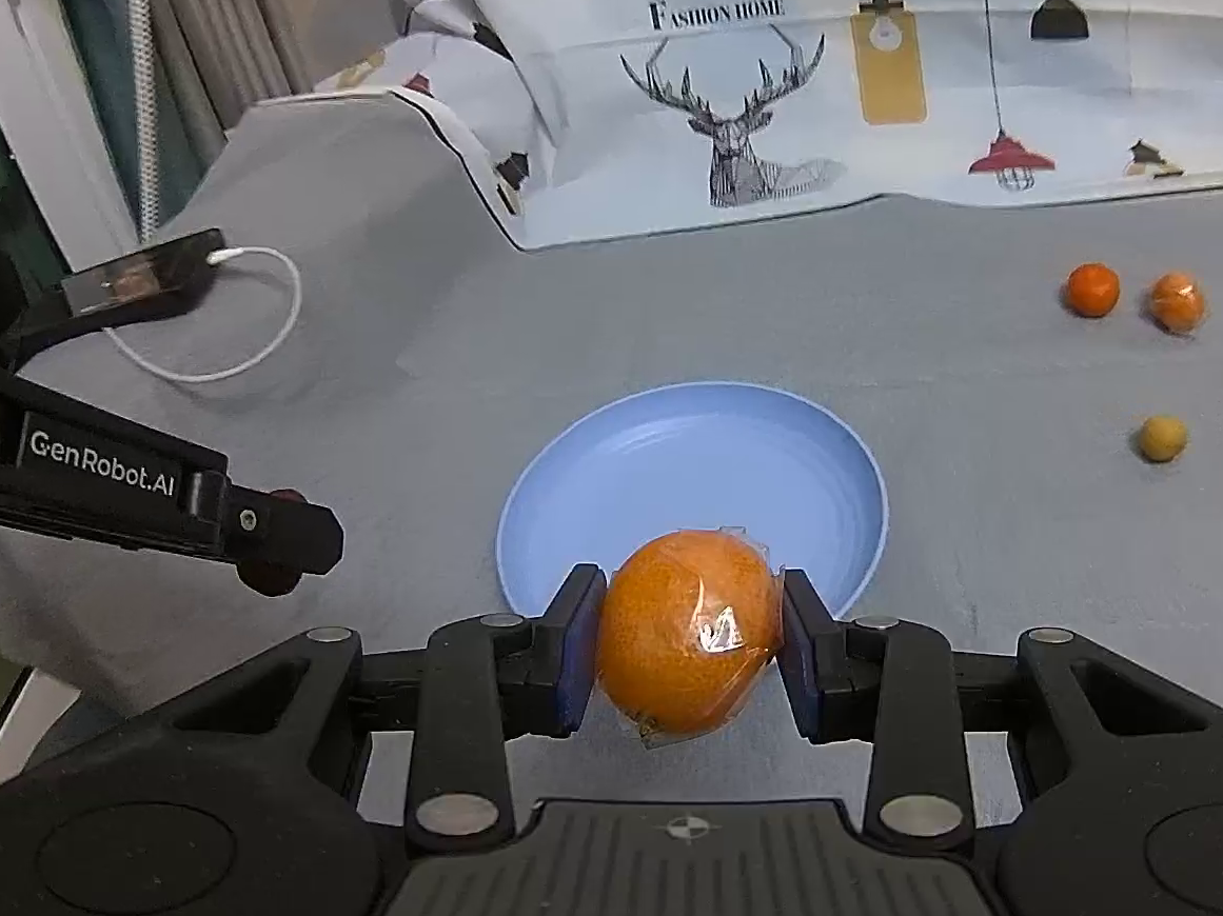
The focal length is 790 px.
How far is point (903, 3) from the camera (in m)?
0.64
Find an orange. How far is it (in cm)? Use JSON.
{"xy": [689, 619], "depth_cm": 12.2}
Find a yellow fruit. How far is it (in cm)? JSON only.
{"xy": [1163, 434], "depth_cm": 38.3}
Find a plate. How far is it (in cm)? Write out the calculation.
Location: (707, 453)
Opposite edges: (508, 499), (886, 499)
Size in the image = 886 - 508 = 378 px
Actual size ≈ 19.9 cm
Depth = focal length * actual size / size in the image = 790 * 19.9 / 378 = 41.6 cm
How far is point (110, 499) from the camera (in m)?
0.12
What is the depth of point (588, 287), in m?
0.61
